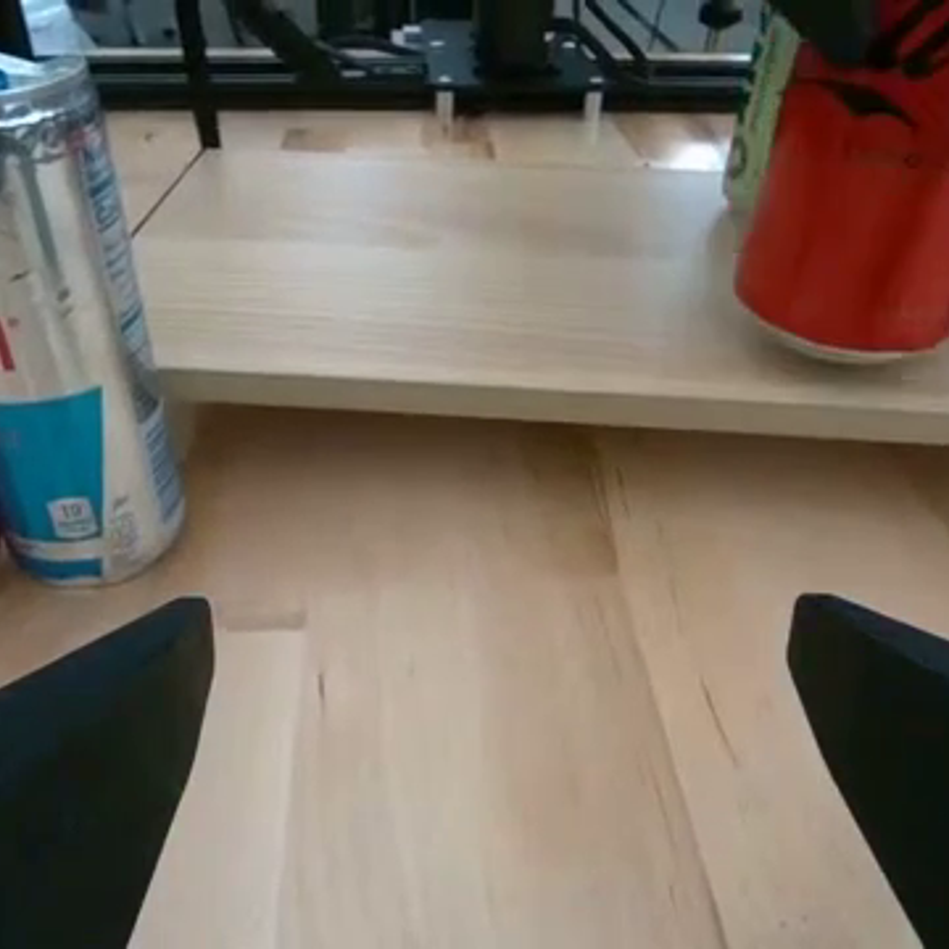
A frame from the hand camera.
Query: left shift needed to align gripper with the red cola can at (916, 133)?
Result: no
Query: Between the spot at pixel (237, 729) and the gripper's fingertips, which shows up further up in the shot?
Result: the gripper's fingertips
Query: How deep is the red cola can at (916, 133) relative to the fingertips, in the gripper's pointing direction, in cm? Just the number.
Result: 12.9
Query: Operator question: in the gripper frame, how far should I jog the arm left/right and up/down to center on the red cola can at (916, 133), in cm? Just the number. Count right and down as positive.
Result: [10.8, -6.3]
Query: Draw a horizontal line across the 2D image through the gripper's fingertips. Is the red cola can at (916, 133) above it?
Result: yes
